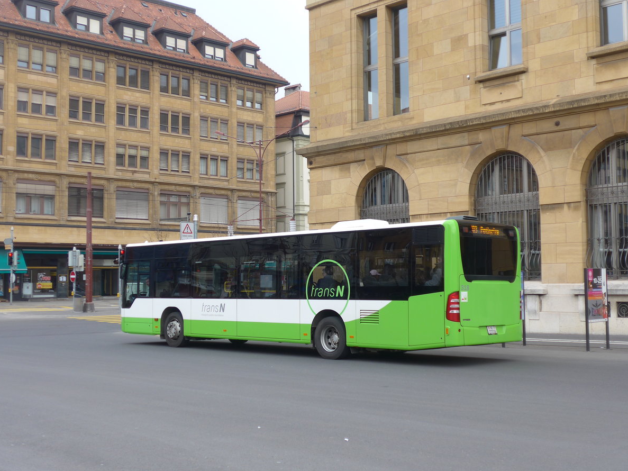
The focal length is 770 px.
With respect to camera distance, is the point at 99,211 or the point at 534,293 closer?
the point at 534,293

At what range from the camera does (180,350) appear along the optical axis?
1826 cm

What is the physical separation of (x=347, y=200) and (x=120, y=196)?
3532 cm

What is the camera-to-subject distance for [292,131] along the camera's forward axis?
67922 mm

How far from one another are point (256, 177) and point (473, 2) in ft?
145

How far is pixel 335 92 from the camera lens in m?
25.8

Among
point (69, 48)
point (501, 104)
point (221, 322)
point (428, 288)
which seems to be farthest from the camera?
point (69, 48)

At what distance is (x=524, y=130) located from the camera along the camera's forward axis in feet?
67.9

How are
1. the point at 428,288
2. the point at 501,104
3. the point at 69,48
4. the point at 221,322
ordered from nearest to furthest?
the point at 428,288
the point at 221,322
the point at 501,104
the point at 69,48

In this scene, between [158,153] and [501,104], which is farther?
[158,153]

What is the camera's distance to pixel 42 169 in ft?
174

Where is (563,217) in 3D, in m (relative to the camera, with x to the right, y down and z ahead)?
(6.52, -0.46, 20.00)

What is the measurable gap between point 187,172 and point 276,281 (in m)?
45.4

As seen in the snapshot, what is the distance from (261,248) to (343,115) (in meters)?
9.61

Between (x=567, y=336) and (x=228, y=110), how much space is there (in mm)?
47806

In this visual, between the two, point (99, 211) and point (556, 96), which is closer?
point (556, 96)

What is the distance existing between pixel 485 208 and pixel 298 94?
53.8 meters

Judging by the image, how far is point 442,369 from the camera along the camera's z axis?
1367 cm

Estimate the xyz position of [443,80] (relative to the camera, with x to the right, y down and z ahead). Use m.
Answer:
(3.83, -4.58, 22.64)

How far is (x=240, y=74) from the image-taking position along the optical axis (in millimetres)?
64221

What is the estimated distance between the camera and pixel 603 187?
64.4 ft

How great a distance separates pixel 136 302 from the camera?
2040 cm

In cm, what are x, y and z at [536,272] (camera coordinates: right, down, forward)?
(609, 102, 2100)
